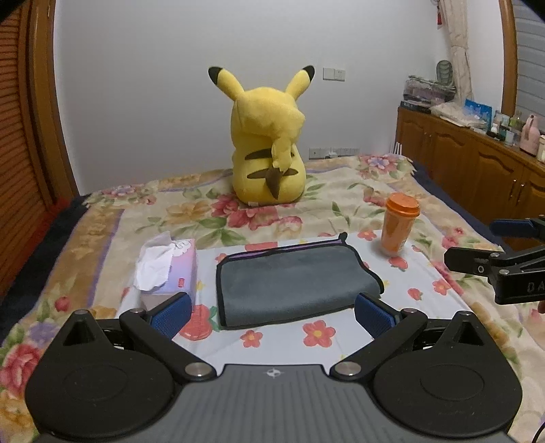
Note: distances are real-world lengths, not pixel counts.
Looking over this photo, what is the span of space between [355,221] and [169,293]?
20.96 inches

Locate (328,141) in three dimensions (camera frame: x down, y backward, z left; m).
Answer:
(-0.704, -1.783, -0.395)

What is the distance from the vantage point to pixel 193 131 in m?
1.522

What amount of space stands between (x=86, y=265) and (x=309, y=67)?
3.021ft

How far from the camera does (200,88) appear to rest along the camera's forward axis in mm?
1375

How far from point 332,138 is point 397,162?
823 millimetres

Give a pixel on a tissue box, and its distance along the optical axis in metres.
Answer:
(167, 269), 0.422 metres

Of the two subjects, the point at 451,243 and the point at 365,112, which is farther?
the point at 365,112

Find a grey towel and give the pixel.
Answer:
[292,283]

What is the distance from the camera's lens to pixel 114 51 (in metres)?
1.055

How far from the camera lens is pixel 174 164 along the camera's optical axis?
63.89 inches

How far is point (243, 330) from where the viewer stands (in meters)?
0.394

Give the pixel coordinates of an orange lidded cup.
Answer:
(398, 228)

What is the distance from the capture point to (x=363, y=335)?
381mm

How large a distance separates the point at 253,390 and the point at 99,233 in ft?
2.505

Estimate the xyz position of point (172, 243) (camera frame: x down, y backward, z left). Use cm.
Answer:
(1.6, -49.0, 21.2)

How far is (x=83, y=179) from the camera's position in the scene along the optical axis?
1476mm

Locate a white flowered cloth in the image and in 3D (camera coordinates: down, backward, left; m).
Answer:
(306,340), at (0.167, -0.378, -0.049)

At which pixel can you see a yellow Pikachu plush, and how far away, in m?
(266,143), 0.700 m

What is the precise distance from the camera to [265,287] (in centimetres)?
46.2

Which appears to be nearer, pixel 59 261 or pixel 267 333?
pixel 267 333

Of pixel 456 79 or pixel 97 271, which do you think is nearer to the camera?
pixel 97 271
